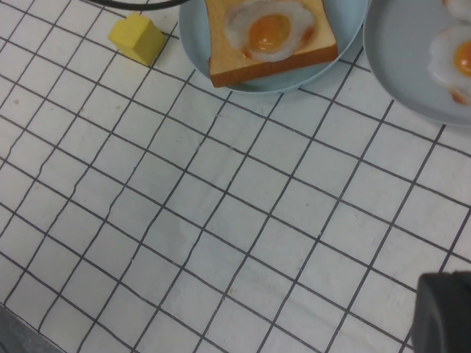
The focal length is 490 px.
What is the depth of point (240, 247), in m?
0.433
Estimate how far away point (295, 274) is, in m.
0.413
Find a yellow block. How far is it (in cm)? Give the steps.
Position in the image: (138, 38)
Edge pixels: (125, 55), (150, 18)
Span in the image = √((150 − 125)² + (55 − 18)²) = 45 px
Real span ≈ 4.6 cm
Distance from the camera = focal length × real span ÷ span in the image = 490 × 4.6 ÷ 45 = 50.1 cm
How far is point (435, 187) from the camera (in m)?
0.404
